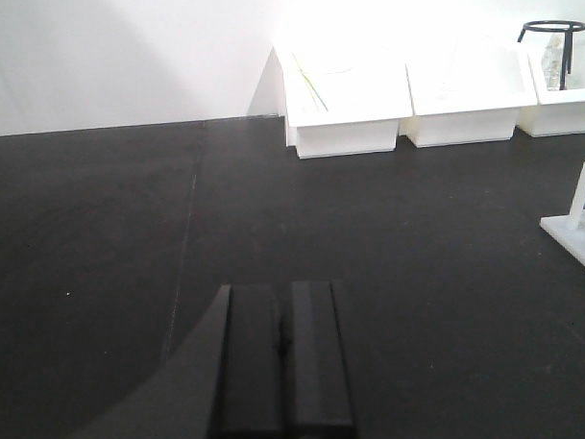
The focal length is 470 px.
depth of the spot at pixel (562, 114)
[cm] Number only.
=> 62.9
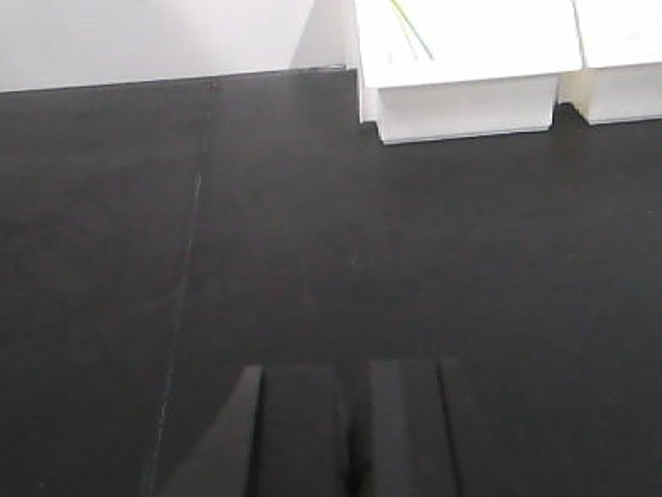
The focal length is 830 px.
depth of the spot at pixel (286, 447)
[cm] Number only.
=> 9.6
